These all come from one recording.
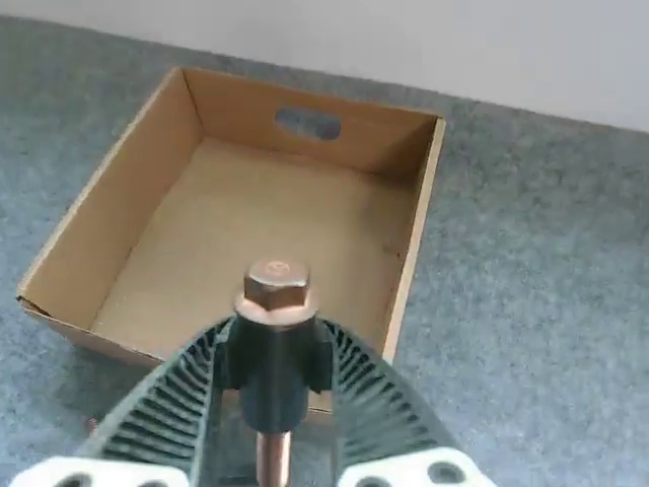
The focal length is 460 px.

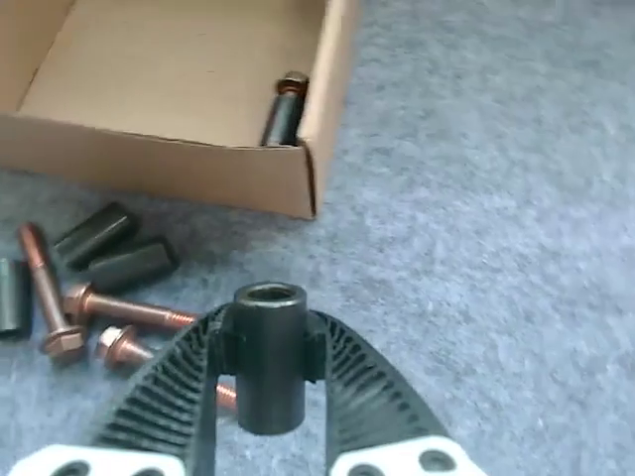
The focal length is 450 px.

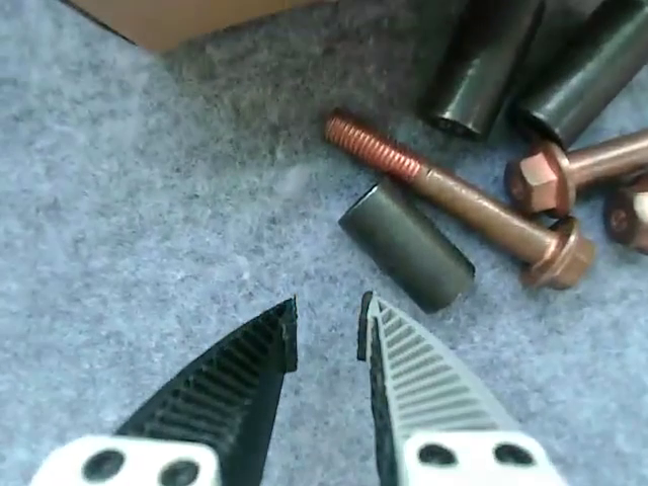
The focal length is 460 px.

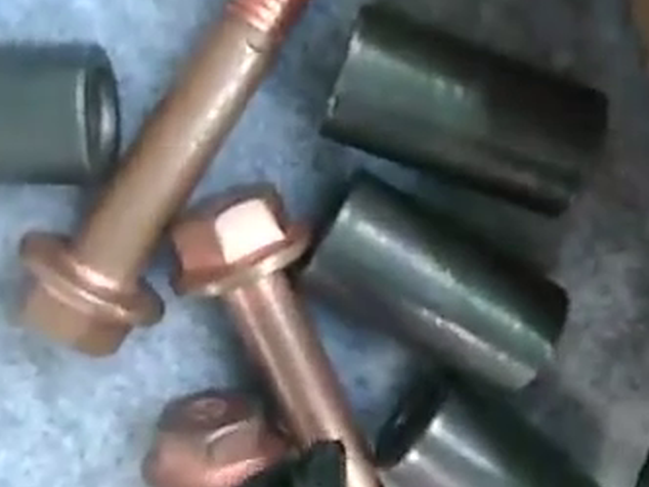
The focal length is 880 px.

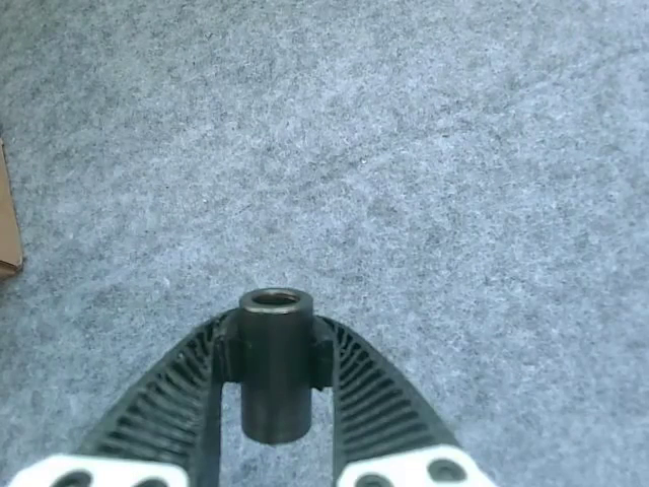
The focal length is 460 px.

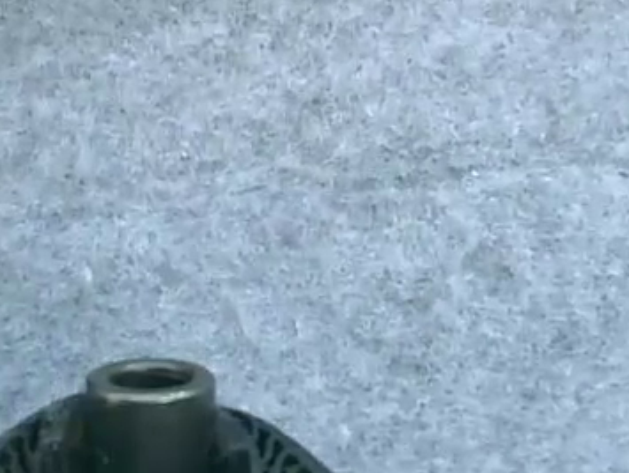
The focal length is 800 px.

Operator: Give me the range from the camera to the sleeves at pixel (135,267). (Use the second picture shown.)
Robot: 20.6 cm
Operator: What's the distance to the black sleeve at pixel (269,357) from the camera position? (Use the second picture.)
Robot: 11.2 cm
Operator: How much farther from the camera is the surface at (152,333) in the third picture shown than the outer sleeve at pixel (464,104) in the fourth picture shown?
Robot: 3.5 cm
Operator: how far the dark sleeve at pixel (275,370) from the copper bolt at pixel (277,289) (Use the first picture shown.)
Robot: 2.2 cm
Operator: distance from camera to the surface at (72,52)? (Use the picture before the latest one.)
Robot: 23.6 cm
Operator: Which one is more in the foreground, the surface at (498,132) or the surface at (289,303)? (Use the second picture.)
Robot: the surface at (289,303)
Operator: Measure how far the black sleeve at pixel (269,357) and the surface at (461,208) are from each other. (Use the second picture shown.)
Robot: 13.9 cm
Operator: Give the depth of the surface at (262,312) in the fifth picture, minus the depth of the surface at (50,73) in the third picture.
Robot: -3.2 cm
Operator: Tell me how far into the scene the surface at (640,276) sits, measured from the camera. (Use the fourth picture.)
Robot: 13.2 cm
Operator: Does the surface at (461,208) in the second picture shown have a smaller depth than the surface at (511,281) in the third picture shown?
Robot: no
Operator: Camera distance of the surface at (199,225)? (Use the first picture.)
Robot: 33.9 cm
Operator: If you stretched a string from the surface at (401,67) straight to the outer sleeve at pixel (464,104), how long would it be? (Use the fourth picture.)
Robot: 0.9 cm
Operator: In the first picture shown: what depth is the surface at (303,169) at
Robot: 36.5 cm
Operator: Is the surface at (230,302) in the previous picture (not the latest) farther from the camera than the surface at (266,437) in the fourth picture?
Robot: yes
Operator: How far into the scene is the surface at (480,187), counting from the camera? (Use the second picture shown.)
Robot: 22.1 cm
